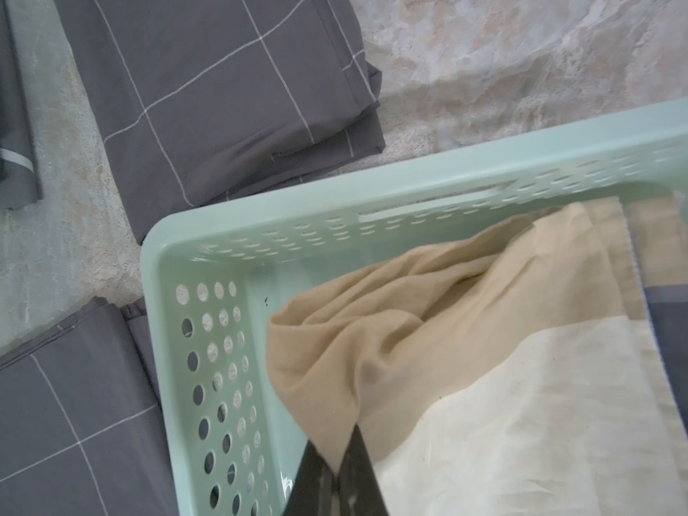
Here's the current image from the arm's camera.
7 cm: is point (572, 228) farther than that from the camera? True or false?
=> True
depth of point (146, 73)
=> 18.8 cm.
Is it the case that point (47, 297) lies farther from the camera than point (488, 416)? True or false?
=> True
